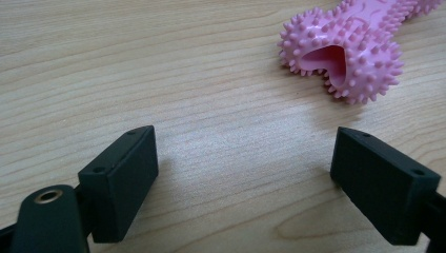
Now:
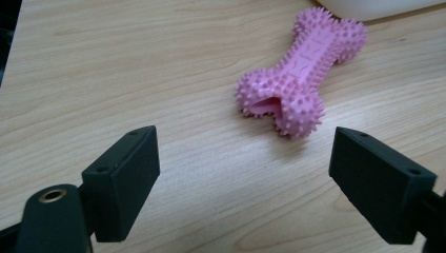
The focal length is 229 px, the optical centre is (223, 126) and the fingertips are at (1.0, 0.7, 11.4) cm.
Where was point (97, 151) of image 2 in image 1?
[102, 101]
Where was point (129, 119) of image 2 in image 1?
[143, 67]
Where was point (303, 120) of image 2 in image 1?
[376, 76]
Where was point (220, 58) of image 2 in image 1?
[257, 5]
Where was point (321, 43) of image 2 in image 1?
out of view
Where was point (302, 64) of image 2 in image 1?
[372, 8]
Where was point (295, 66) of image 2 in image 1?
[364, 9]
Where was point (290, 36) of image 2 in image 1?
out of view
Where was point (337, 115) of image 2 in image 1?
[405, 81]
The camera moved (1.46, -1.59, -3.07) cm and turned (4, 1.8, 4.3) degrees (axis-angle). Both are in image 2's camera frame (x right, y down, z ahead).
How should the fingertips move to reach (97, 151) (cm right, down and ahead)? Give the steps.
In image 1: (102, 101)
Lens distortion: small
With the camera's turn undone = (102, 101) rotated by (-4, -1.8, -4.3) degrees = (92, 126)
Disparity in y = 126 - 151 = -25 px
Pixels from centre = 126 - 126 = 0 px
Depth = (focal length * move down - pixels from centre * move ahead) / disparity = (229 * (-1.59) - 0 * (-3.07)) / (-25) = (-364.11 - 0) / (-25) = -364.11 / (-25) = 14.6 cm
Right of the camera = (x - centre x) * depth / focal length = (97 - 223) * 14.6 / 229 = -8.0 cm
Down from the camera = (y - centre y) * depth / focal length = (151 - 126) * 14.6 / 229 = 1.6 cm
Offset = (right, down, depth) - fingertips = (-8.0, 1.6, 14.6) - (1.0, 0.7, 11.4) = (-9.0, 0.9, 3.2) cm
Would closing now pinch that exact spot? no
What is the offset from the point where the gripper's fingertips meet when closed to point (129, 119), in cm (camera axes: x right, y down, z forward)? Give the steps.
In image 1: (143, 67)
Lens distortion: small
With the camera's turn undone = (143, 67) rotated by (-4, -1.8, -4.3) degrees = (132, 90)
Disparity in y = 90 - 119 = -29 px
Pixels from centre = 90 - 126 = -36 px
Depth = (focal length * move down - pixels from centre * move ahead) / disparity = (229 * (-1.59) - (-36) * (-3.07)) / (-29) = (-364.11 - 110.52) / (-29) = -474.63 / (-29) = 16.4 cm
Right of the camera = (x - centre x) * depth / focal length = (129 - 223) * 16.4 / 229 = -6.7 cm
Down from the camera = (y - centre y) * depth / focal length = (119 - 126) * 16.4 / 229 = -0.5 cm
Offset = (right, down, depth) - fingertips = (-6.7, -0.5, 16.4) - (1.0, 0.7, 11.4) = (-7.7, -1.2, 5.0) cm
Would closing now pinch that exact spot? no
